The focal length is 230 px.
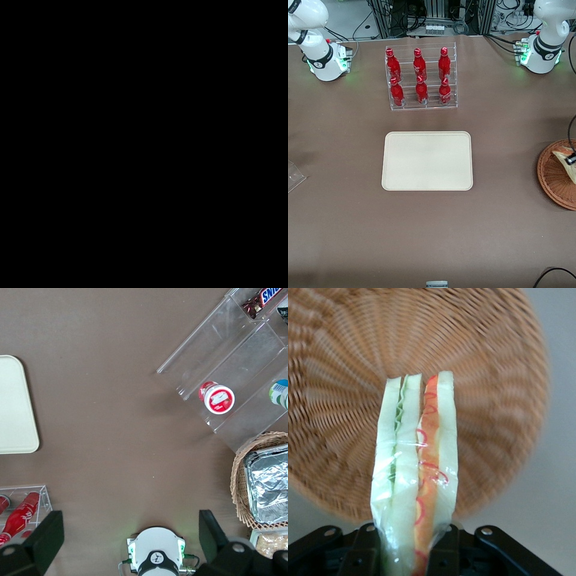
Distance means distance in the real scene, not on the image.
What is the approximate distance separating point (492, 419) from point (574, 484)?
0.139 metres

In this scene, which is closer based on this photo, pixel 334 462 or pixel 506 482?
pixel 506 482

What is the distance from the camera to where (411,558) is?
0.103 m

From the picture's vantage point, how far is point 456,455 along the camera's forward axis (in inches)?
4.96

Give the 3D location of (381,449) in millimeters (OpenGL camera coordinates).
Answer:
(-27, -9, -126)

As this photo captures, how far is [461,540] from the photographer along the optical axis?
10.9 cm

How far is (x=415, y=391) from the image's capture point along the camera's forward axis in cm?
15.0

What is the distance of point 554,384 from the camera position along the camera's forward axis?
25.7 cm

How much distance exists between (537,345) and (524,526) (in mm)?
231

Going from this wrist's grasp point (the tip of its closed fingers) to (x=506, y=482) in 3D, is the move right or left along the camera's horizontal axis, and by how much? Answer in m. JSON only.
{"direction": "right", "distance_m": 0.089}

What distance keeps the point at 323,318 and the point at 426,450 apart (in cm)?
20.9

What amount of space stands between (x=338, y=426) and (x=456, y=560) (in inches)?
8.96

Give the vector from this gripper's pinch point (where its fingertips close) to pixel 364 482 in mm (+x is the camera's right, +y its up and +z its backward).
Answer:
(-71, -8, -123)

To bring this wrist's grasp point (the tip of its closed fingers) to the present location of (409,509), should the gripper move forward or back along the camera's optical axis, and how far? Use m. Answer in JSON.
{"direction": "back", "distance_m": 0.055}

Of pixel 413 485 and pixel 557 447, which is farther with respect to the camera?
pixel 557 447

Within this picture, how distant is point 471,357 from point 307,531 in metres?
0.325

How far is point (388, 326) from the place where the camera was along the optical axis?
244 millimetres

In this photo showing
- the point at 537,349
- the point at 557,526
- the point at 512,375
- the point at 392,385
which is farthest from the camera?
the point at 557,526

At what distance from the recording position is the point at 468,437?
270mm

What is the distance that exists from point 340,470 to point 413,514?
204mm

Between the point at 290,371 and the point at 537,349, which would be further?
the point at 290,371

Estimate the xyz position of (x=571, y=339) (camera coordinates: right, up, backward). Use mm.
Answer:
(147, 97, -245)

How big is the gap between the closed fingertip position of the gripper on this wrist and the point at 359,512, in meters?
0.127

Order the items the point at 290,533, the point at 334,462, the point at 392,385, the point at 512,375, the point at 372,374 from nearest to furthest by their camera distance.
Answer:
the point at 392,385 < the point at 512,375 < the point at 372,374 < the point at 334,462 < the point at 290,533

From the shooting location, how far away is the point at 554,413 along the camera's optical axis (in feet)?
0.872

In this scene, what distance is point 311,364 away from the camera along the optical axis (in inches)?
10.17

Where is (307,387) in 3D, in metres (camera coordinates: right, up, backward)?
(-0.141, 0.050, -0.264)
